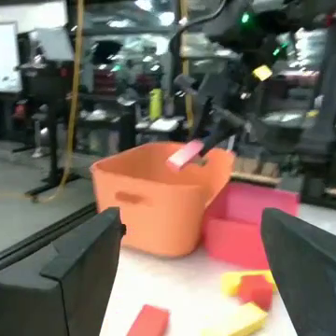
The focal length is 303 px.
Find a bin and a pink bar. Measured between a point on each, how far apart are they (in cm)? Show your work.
Bin: at (153, 195), depth ~ 40.9 cm
Pink bar: at (187, 155), depth ~ 49.4 cm
Difference across the image ~ 8.0 cm
Depth difference = 49.4 - 40.9 = 8.5 cm
Total distance = sqrt(difference across the image**2 + depth difference**2) = sqrt(8.0**2 + 8.5**2) = 11.7 cm
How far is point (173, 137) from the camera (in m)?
2.312
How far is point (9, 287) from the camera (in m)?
0.045
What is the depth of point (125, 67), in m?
3.602
